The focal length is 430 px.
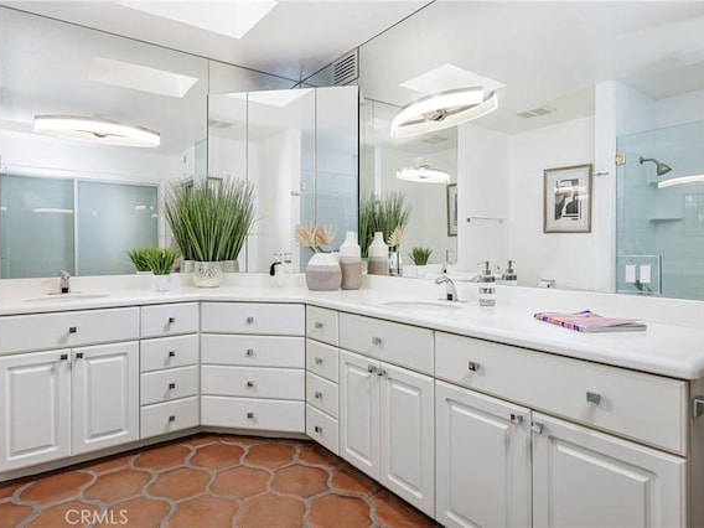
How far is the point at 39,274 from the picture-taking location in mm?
2471

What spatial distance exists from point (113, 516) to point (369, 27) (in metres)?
2.87

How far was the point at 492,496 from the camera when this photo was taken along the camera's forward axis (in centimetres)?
141

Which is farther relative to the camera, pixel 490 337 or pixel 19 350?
pixel 19 350

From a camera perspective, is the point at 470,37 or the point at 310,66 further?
the point at 310,66

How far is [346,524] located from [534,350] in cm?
107

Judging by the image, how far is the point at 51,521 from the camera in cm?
172

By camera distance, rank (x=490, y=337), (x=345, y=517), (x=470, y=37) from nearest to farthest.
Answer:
1. (x=490, y=337)
2. (x=345, y=517)
3. (x=470, y=37)

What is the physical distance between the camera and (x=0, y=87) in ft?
7.80

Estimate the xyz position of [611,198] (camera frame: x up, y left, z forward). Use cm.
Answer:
(24, -95, 160)

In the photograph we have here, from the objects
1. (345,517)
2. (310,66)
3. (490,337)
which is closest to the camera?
(490,337)

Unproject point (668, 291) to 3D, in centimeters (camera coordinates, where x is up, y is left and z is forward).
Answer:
(-9, -107, 149)

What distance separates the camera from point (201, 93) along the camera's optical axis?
3052 mm

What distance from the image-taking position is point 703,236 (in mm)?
1395

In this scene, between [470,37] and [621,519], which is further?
[470,37]

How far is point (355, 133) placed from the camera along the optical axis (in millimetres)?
2932

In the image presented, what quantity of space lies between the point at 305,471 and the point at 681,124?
210 centimetres

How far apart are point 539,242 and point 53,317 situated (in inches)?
89.4

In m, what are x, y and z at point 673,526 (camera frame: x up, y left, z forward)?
(-0.61, -0.75, 1.03)

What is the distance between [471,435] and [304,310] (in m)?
1.17

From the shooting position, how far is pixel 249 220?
299cm

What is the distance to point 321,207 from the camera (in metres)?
3.06

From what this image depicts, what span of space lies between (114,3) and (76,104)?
636 millimetres
